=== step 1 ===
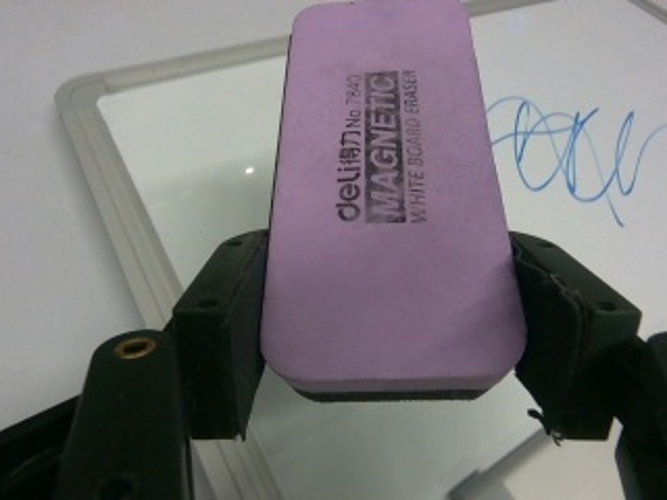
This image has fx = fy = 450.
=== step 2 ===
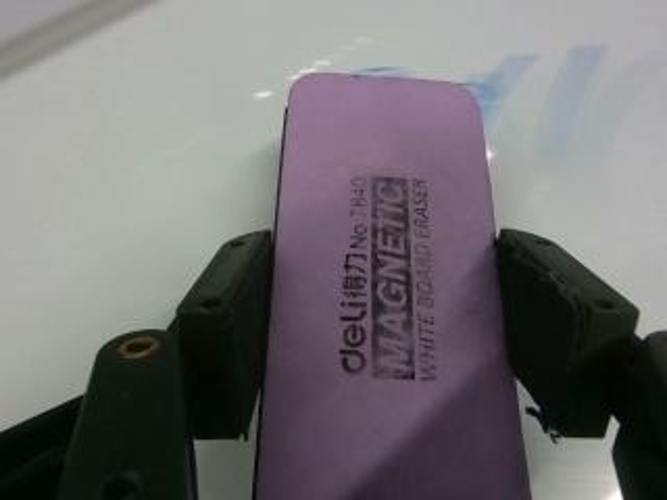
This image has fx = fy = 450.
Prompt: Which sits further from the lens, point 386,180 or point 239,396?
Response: point 386,180

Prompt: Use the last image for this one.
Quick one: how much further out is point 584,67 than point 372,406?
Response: about 79 mm

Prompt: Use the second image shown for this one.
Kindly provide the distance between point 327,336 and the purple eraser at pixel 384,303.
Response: about 12 mm

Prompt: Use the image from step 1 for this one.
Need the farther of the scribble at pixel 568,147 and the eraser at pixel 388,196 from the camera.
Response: the scribble

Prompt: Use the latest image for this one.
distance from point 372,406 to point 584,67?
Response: about 147 mm

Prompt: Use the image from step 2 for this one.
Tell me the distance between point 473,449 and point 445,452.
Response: about 5 mm

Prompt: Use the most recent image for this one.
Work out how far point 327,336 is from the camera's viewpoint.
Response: about 83 mm

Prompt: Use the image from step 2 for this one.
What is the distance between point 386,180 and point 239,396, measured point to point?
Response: about 52 mm

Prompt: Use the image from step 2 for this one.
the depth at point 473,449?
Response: about 76 mm

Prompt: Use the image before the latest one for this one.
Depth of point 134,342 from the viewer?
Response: about 69 mm

